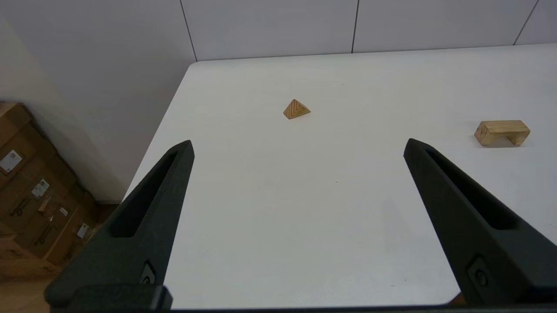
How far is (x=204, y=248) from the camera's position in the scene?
0.344 meters

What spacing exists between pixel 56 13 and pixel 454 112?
0.887 m

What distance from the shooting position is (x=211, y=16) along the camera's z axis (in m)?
0.645

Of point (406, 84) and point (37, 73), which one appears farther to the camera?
point (37, 73)

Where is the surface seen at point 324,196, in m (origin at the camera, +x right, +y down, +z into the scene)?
(0.059, 0.051, 0.393)

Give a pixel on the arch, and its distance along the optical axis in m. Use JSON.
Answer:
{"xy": [501, 133], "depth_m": 0.429}

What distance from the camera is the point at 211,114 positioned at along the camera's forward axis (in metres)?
0.544

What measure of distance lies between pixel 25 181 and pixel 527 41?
4.927 ft

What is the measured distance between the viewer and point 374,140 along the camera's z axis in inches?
18.54

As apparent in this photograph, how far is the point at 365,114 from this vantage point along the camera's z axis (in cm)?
52.1

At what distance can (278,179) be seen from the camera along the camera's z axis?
0.419m

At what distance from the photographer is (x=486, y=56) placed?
0.666 meters

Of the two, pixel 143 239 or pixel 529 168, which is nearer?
pixel 143 239

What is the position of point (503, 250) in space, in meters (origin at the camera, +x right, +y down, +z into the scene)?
(0.053, 0.022, 0.067)

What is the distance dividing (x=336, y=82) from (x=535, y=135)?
36.0 centimetres

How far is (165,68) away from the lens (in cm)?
73.6

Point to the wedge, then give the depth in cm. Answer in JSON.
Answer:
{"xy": [296, 109], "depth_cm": 52.2}

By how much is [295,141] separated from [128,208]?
1.322ft

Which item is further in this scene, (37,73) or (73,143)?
(73,143)
